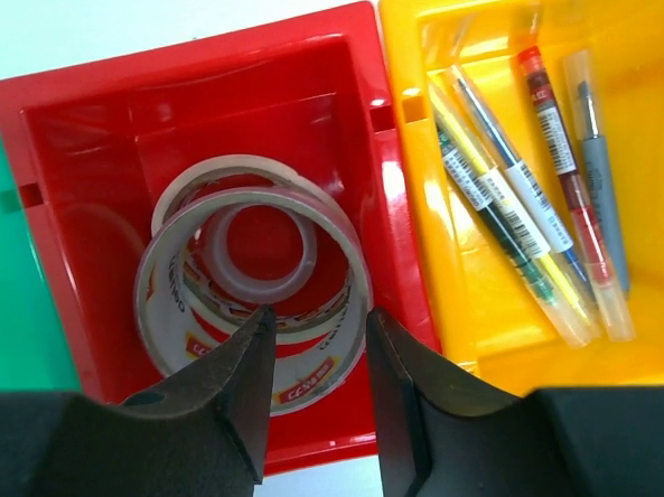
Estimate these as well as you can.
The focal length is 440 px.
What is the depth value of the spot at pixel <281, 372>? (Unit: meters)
About 0.175 m.
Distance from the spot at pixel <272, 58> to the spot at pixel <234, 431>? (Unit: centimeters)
Around 10.4 cm, point to point.
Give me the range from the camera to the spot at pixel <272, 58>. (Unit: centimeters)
Close to 13.1 cm.
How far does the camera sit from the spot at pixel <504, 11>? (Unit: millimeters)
Looks like 134 mm.
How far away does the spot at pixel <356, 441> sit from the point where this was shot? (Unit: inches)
It's roughly 7.2 in from the lens.
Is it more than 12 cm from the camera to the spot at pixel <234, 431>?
No
